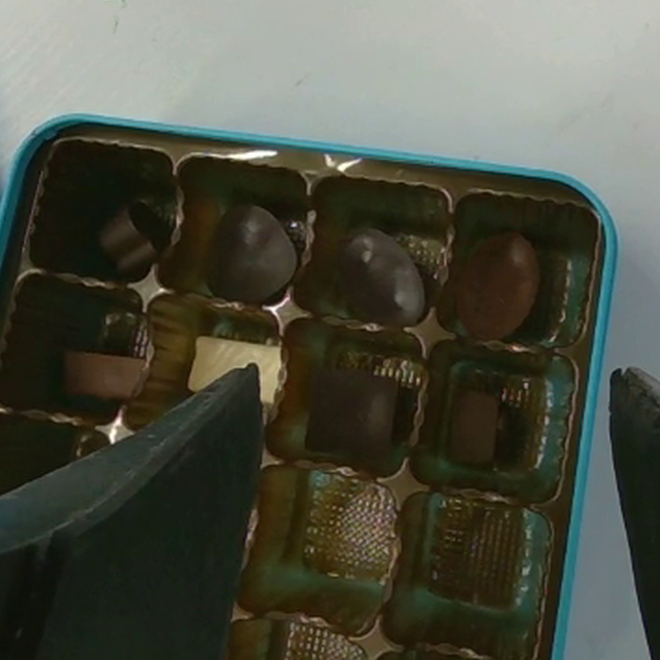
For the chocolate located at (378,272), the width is 2.5 cm.
